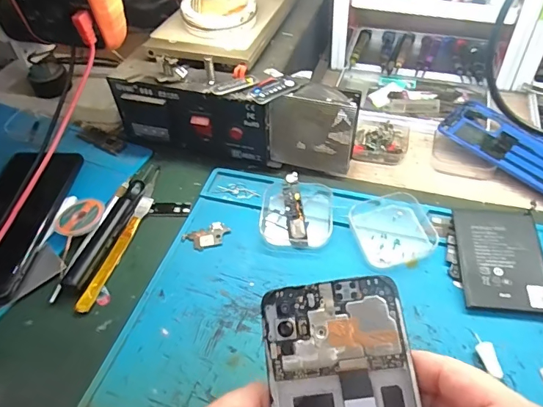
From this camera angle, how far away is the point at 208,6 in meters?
0.414

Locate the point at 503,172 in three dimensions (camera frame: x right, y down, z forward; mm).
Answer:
(226, -30, 414)

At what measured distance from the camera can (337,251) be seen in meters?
0.364

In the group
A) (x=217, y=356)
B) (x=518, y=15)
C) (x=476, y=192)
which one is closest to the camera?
(x=217, y=356)

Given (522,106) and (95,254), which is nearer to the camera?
(95,254)

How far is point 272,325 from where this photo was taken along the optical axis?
231mm

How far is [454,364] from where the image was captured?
209 mm

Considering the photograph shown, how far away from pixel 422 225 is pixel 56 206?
0.334 metres

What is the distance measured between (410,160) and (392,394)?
0.278 metres

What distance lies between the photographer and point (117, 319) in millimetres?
333

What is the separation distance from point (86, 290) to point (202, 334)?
0.340ft

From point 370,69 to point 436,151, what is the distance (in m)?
0.153

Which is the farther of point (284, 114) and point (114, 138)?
point (114, 138)

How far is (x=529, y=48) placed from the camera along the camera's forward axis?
0.466 metres

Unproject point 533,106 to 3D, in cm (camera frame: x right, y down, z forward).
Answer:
(29.4, -10.9, 47.5)

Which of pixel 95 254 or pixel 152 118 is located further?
pixel 152 118

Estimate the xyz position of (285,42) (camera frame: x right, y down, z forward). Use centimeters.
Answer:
(1.4, -16.7, 44.1)

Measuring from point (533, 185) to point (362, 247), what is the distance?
18.2 centimetres

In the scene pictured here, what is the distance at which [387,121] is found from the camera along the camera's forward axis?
466mm

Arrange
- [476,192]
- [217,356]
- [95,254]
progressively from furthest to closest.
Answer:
[476,192]
[95,254]
[217,356]

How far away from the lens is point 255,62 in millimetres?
407

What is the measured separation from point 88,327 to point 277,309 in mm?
176

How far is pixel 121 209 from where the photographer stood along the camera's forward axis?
0.395 metres
